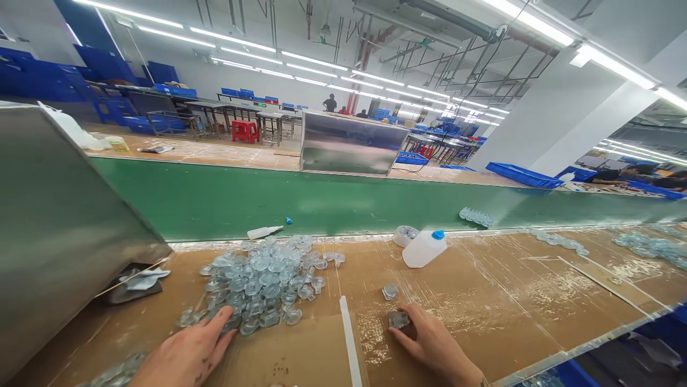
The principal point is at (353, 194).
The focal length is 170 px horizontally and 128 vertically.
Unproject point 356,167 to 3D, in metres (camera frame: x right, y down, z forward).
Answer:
(0.021, -0.230, 1.068)

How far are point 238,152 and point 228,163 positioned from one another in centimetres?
27.5

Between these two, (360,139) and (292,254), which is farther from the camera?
(360,139)

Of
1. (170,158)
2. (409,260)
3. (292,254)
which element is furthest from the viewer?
(170,158)

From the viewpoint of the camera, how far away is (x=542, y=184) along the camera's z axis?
6.287ft

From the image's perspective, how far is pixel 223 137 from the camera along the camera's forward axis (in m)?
3.496

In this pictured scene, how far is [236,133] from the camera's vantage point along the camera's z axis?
3366 mm

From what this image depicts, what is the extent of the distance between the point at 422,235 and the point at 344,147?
0.756m

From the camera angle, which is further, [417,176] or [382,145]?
[417,176]

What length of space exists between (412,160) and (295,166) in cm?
199.0

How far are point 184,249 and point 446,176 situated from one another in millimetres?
1700

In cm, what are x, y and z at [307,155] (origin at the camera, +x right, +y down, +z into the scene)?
(-25.9, -29.7, 95.9)

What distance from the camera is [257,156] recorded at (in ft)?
3.587

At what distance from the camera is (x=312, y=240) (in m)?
0.518

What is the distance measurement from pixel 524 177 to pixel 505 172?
0.189 m

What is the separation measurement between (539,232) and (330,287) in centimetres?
110.8

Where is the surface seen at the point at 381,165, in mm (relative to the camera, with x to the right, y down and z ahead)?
(184, -247, 1092)

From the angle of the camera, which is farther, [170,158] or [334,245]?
[170,158]

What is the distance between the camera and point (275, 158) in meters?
1.125

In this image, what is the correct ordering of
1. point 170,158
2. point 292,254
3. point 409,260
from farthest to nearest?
point 170,158 > point 409,260 > point 292,254

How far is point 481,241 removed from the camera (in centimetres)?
69.7

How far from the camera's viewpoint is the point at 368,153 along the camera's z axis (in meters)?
1.028

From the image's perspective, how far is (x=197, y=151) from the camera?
100.0cm
